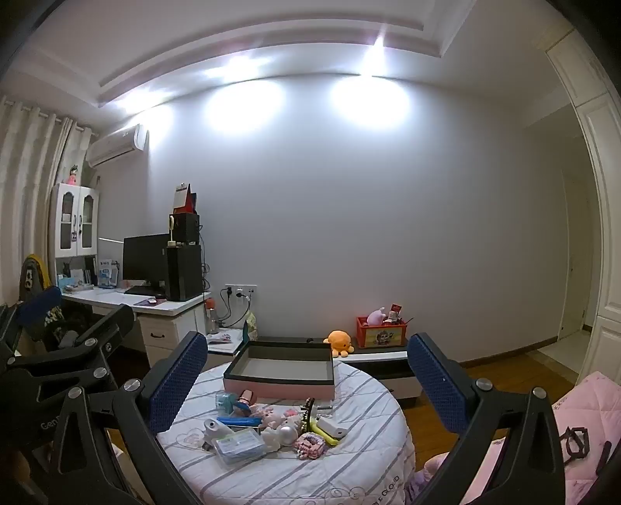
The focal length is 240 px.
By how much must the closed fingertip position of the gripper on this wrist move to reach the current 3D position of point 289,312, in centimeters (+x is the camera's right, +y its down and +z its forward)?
(-11.5, 29.9, 157.9)

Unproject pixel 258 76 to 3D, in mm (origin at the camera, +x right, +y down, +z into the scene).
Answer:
(-407, -1633, 1559)

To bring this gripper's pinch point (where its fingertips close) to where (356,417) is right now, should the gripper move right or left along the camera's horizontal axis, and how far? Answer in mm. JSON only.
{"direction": "right", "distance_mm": 111}

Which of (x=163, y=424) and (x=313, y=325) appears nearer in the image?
(x=163, y=424)

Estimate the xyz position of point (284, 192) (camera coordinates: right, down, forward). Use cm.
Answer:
(-14.8, -52.8, 164.9)

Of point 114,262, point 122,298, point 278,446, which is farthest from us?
point 114,262

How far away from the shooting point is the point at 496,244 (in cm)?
159.3

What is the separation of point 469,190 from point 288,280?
165.2 centimetres

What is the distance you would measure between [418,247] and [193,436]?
1.733m

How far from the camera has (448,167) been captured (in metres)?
1.572

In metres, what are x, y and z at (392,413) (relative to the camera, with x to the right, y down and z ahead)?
(0.194, 0.329, 0.435)

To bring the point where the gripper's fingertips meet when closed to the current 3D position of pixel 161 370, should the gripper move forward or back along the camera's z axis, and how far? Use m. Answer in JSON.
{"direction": "back", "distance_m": 0.043}

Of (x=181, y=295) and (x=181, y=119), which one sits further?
(x=181, y=119)

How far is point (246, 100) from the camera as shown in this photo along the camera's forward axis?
1608 millimetres

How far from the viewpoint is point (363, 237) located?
1647mm

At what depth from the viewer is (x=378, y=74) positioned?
149.6 centimetres

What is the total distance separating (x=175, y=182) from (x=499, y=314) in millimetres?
3069

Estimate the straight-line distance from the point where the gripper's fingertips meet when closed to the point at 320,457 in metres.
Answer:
0.361

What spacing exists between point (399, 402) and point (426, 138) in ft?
6.589

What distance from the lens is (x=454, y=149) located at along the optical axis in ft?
5.095

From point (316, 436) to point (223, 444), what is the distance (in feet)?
0.558

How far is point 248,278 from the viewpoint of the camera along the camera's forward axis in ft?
5.598

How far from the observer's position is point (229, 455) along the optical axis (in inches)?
11.48

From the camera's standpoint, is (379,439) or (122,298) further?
(122,298)

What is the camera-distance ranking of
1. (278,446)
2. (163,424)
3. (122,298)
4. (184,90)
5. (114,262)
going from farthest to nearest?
(114,262)
(184,90)
(122,298)
(278,446)
(163,424)

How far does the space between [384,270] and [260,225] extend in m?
0.943

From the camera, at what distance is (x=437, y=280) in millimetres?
1643
